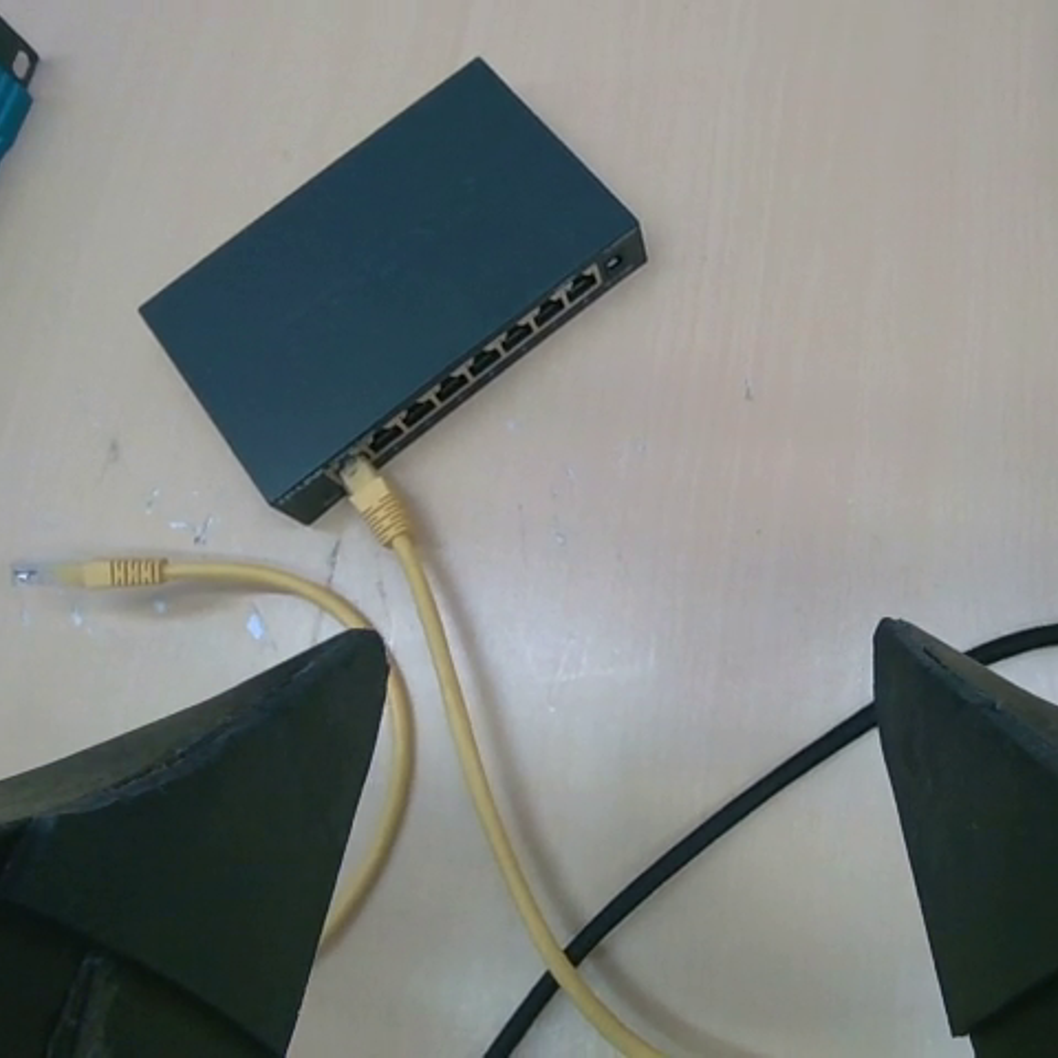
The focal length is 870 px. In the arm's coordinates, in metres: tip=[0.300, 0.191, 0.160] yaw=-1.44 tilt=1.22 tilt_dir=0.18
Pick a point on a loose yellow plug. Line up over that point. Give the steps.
Loose yellow plug: at (113, 569)
Going straight down, the gripper lands at: (702, 737)
Offset right in the picture ≈ -0.186 m
Offset up in the picture ≈ 0.054 m
Picture right, in the arm's axes = (cos(yaw), sin(yaw)) = (cos(-1.44), sin(-1.44)) = (0.130, -0.991)
Picture up, in the arm's axes = (-sin(yaw), cos(yaw)) = (0.991, 0.130)
Move = offset right * picture right + offset up * picture up = -0.186 * (0.130, -0.991) + 0.054 * (0.991, 0.130) = (0.029, 0.191) m
New position = tip + move = (0.300, 0.191) + (0.029, 0.191) = (0.329, 0.382) m
Length of the move = sqrt(0.029^2 + 0.191^2) = 0.193 m
Lined up before moving (within 0.02 m)? 0.193 >= 0.02, so no
